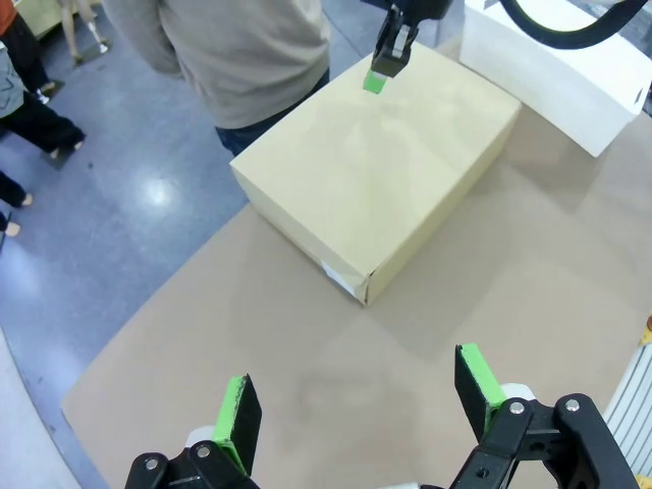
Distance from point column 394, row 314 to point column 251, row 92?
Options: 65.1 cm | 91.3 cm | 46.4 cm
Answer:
46.4 cm
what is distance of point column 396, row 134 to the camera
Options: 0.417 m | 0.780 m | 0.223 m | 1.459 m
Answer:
0.417 m
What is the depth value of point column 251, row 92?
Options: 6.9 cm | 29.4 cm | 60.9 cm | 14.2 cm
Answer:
60.9 cm
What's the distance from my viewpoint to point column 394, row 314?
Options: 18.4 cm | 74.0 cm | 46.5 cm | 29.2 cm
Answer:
46.5 cm
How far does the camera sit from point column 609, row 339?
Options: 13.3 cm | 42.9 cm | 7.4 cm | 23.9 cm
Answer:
42.9 cm
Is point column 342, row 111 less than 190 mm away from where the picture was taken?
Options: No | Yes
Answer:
No
